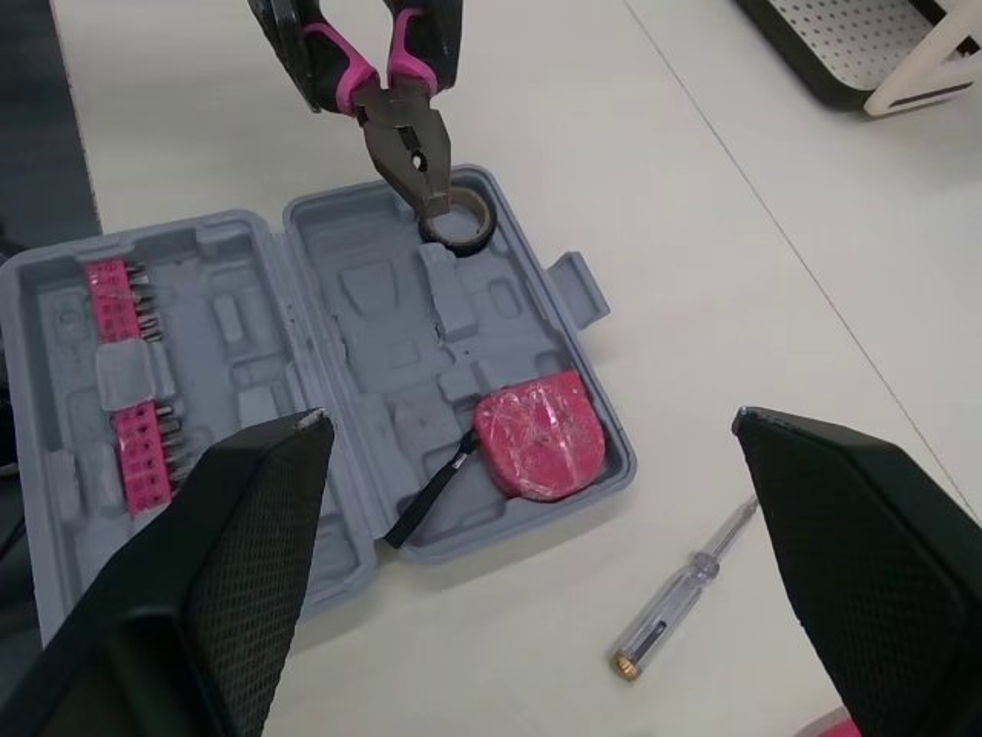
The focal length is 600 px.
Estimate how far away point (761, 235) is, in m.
0.402
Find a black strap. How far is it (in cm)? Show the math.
Position in the image: (418, 510)
Edges: (392, 544), (476, 433)
Size in the image = sqrt((476 - 392)^2 + (544 - 433)^2) = 139 px
True size: about 6.4 cm
Distance from the camera = focal length * true size / size in the image = 600 * 6.4 / 139 = 27.6 cm
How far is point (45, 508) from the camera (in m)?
0.231
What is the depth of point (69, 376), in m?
0.267
